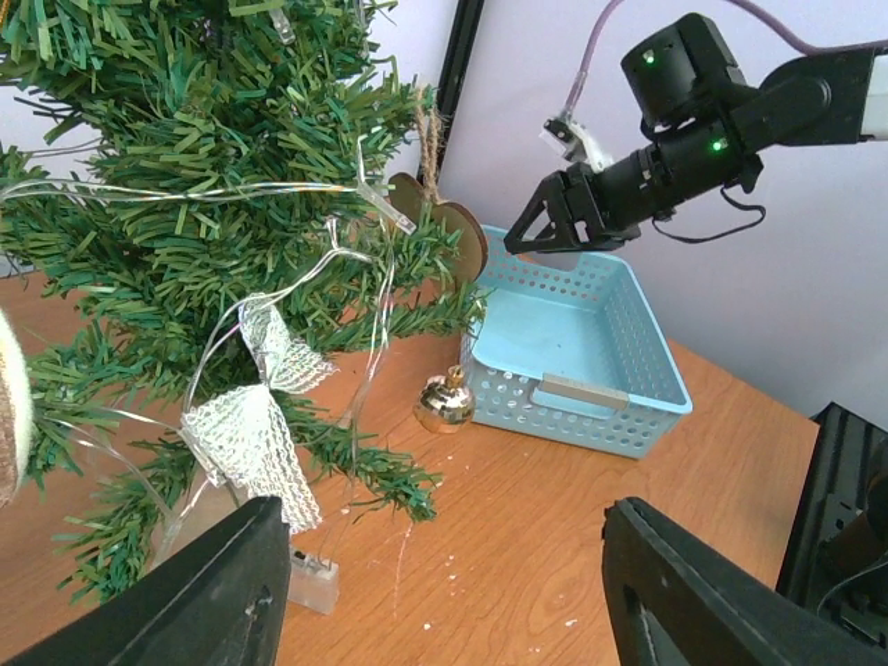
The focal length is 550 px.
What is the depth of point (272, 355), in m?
0.236
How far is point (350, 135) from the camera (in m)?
0.196
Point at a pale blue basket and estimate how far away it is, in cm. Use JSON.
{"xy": [569, 364], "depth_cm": 64.1}
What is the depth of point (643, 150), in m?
0.446
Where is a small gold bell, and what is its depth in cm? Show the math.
Position in the image: (446, 405)
Edge pixels: (418, 418), (470, 390)
Span in pixels = sqrt((470 - 418)**2 + (418 - 390)**2) = 59 px
Physical span ~ 3.7 cm
Distance from the camera = focal length * physical span / span in pixels = 550 * 3.7 / 59 = 34.5 cm
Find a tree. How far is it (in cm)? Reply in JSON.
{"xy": [196, 93], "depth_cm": 15.5}
